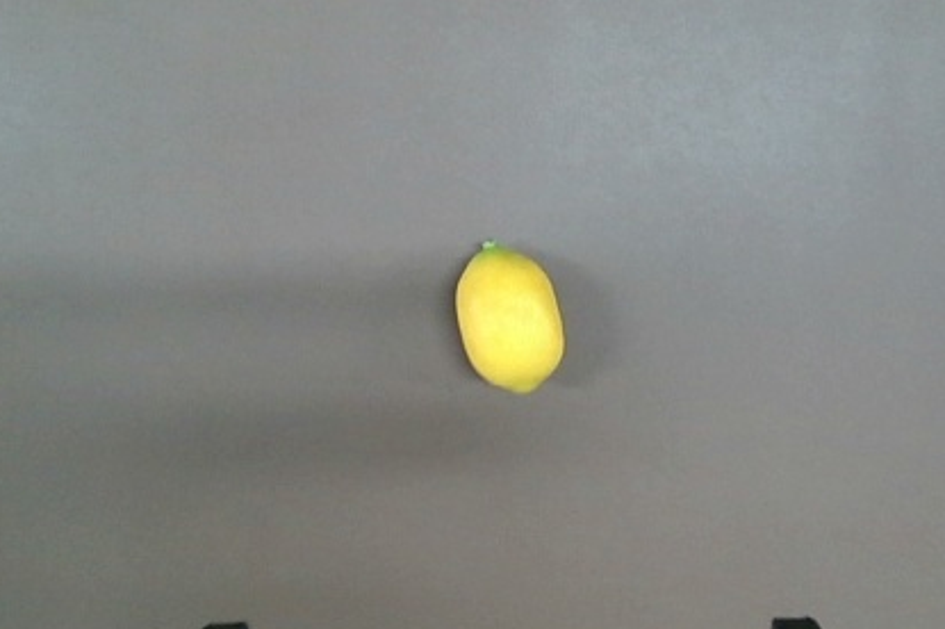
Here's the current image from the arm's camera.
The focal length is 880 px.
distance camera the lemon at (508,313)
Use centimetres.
50.7 centimetres

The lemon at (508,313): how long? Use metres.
0.093 metres

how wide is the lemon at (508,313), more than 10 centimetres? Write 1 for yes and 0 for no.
0

